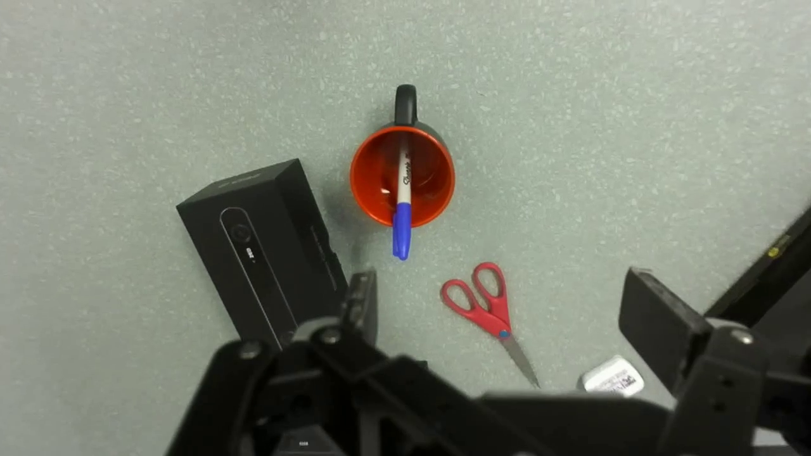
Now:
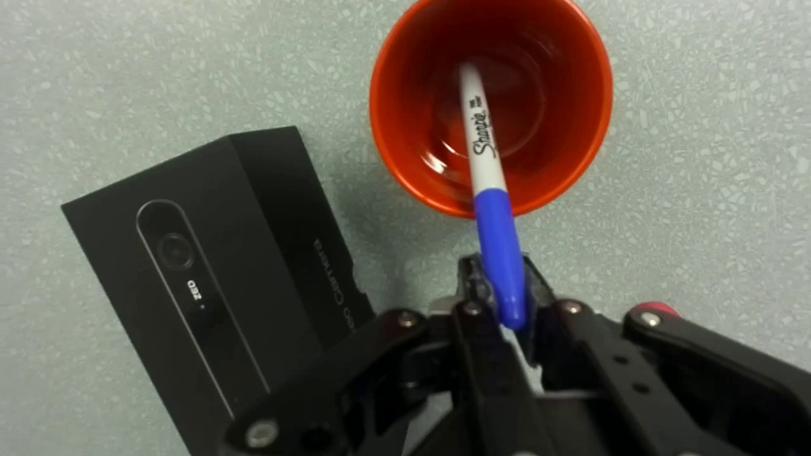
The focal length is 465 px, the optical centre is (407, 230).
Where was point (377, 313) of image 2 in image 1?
[342, 264]
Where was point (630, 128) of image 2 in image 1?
[478, 173]
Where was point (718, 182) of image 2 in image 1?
[519, 203]
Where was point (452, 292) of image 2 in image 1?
[385, 253]
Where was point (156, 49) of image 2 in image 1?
[213, 107]
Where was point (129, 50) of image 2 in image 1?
[196, 106]
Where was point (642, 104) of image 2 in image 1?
[483, 162]
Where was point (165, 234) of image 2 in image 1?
[236, 224]
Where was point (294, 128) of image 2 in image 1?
[297, 159]
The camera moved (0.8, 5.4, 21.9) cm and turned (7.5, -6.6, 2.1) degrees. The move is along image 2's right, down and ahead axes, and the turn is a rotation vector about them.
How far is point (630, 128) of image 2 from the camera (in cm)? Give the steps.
Match in image 1: (478, 173)
Lens distortion: small
Without the rotation = (478, 173) rotated by (-7.5, 6.6, -2.1) degrees = (532, 230)
Parallax in y = 230 - 128 = 102 px
Pixels from centre = 230 - 230 = 0 px
Depth = (focal length * move down - pixels from centre * move ahead) / parallax = (465 * 5.4 - 0 * 21.9) / 102 = (2511 - 0) / 102 = 2511 / 102 = 24.6 cm
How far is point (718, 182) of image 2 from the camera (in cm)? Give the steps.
Match in image 1: (519, 203)
Lens distortion: small
Without the rotation = (519, 203) rotated by (-7.5, 6.6, -2.1) degrees = (578, 259)
Parallax in x = 578 - 718 = -140 px
Pixels from centre = 578 - 407 = 171 px
Depth = (focal length * move right - pixels from centre * move ahead) / parallax = (465 * 0.8 - 171 * 21.9) / (-140) = (372 - 3744.9) / (-140) = -3372.9 / (-140) = 24.1 cm
